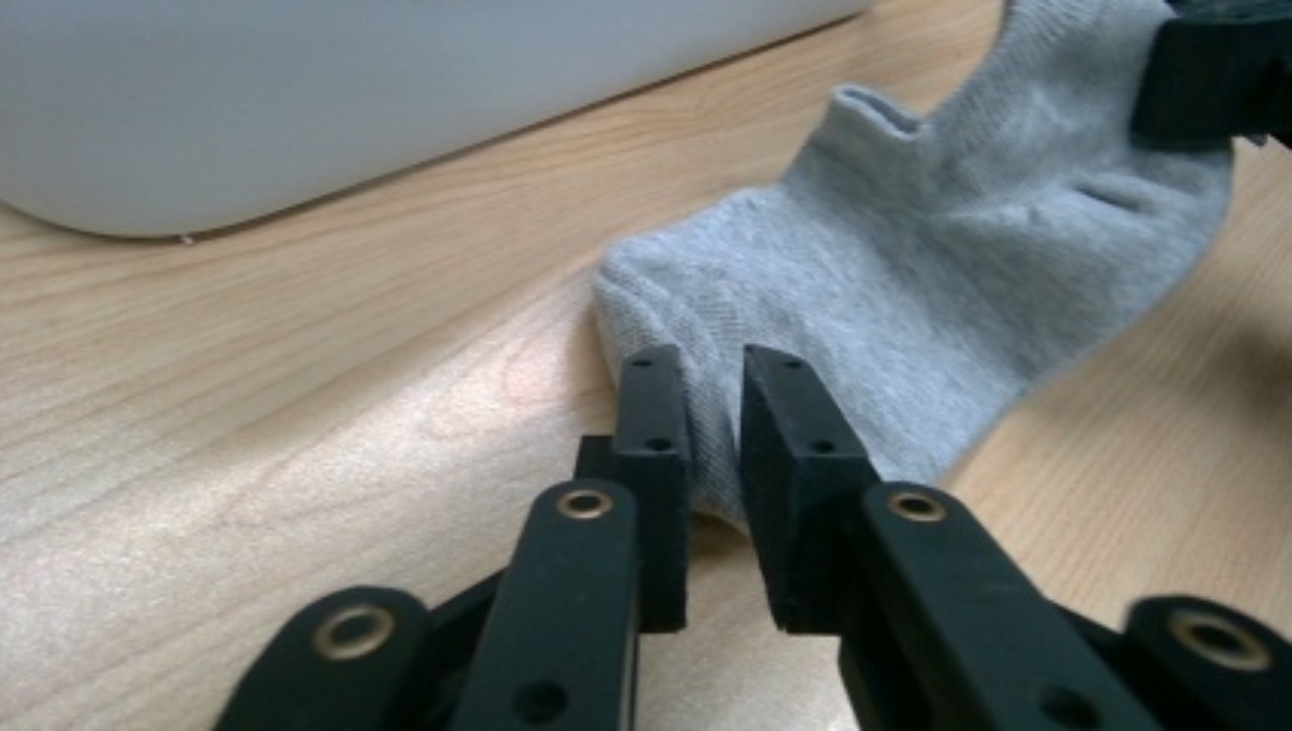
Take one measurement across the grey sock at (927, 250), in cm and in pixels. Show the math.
Physical size ≈ 7.5 cm
Edges: (830, 111), (1026, 391)
Size in pixels = √((1026 - 830)² + (391 - 111)²) = 342 px
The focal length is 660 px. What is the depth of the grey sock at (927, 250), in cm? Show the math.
Distance from the camera = focal length · physical size / size in pixels = 660 · 7.5 / 342 = 14.5 cm
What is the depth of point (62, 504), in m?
0.088
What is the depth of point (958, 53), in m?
0.275
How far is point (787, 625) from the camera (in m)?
0.076
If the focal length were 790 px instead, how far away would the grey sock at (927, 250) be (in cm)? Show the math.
Distance from the camera = focal length · physical size / size in pixels = 790 · 7.5 / 342 = 17.3 cm
